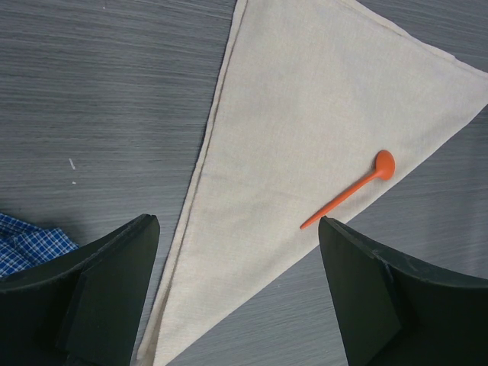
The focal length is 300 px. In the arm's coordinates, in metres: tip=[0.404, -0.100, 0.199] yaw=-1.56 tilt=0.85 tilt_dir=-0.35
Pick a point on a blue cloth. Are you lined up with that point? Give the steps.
Blue cloth: pixel (27, 245)
Where the gripper would land, going straight down: (174, 186)
Gap right in the image ≈ -0.127 m
Gap up in the image ≈ -0.043 m
Image right, in the arm's axes = (cos(yaw), sin(yaw)) = (cos(-1.56), sin(-1.56)) = (0.011, -1.000)
Image up, in the arm's axes = (-sin(yaw), cos(yaw)) = (1.000, 0.011)
Move = gap right × image right + gap up × image up = -0.127 × (0.011, -1.000) + (-0.043) × (1.000, 0.011) = (-0.044, 0.127) m
Goal = tip + move = (0.404, -0.100) + (-0.044, 0.127) = (0.360, 0.027) m
Distance to move = √((-0.044)² + 0.127²) = 0.134 m
Lined up (within 0.02 m)? 0.134 ≥ 0.02, so no
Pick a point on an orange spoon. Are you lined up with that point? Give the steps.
Orange spoon: pixel (383, 171)
Where the gripper would land, going straight down: (174, 186)
Gap right in the image ≈ 0.287 m
Gap up in the image ≈ 0.012 m
Image right, in the arm's axes = (cos(yaw), sin(yaw)) = (cos(-1.56), sin(-1.56)) = (0.011, -1.000)
Image up, in the arm's axes = (-sin(yaw), cos(yaw)) = (1.000, 0.011)
Move = gap right × image right + gap up × image up = 0.287 × (0.011, -1.000) + 0.012 × (1.000, 0.011) = (0.015, -0.287) m
Goal = tip + move = (0.404, -0.100) + (0.015, -0.287) = (0.419, -0.387) m
Distance to move = √(0.015² + (-0.287)²) = 0.287 m
Lined up (within 0.02 m)? 0.287 ≥ 0.02, so no
